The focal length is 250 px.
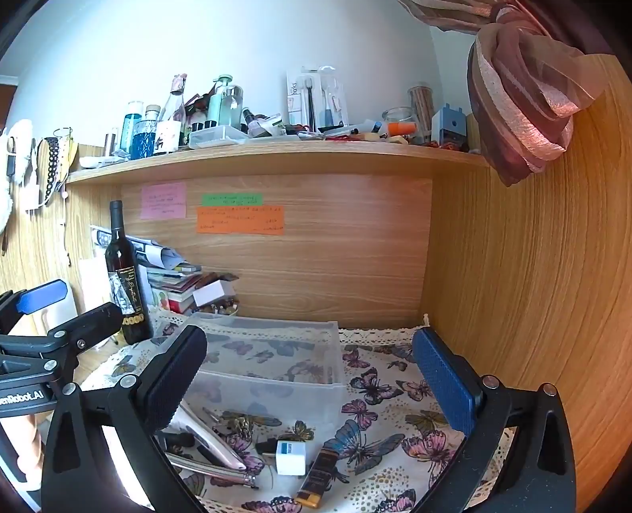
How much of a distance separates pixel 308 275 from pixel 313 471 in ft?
1.298

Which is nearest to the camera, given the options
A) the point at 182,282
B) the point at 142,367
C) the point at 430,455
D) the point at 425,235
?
the point at 430,455

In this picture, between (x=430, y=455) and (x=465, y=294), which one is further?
(x=465, y=294)

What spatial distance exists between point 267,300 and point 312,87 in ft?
1.548

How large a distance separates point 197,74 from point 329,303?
0.676m

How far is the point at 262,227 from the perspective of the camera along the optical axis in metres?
0.516

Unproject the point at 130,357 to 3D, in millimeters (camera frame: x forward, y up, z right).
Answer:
(328, -185, -341)

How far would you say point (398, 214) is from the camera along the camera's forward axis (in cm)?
49.5

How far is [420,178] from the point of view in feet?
1.553

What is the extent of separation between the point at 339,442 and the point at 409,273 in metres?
0.385

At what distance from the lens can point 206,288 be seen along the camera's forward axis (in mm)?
473

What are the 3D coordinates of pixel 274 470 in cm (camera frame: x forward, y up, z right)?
(18.7, -22.9, -4.2)

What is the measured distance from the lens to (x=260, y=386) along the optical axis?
0.251 metres

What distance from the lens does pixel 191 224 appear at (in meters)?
0.521

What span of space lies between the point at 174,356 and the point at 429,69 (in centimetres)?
70.4

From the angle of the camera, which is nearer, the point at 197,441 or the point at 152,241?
the point at 197,441

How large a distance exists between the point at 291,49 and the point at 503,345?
714 millimetres

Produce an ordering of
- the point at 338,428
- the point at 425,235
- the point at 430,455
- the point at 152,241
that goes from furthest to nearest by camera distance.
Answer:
1. the point at 425,235
2. the point at 152,241
3. the point at 338,428
4. the point at 430,455

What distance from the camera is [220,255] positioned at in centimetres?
53.3

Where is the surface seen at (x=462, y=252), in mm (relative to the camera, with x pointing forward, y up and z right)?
(351, 7, 240)

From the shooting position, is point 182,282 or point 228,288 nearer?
point 182,282

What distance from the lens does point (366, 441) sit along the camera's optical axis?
0.760 feet

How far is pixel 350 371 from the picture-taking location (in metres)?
0.373
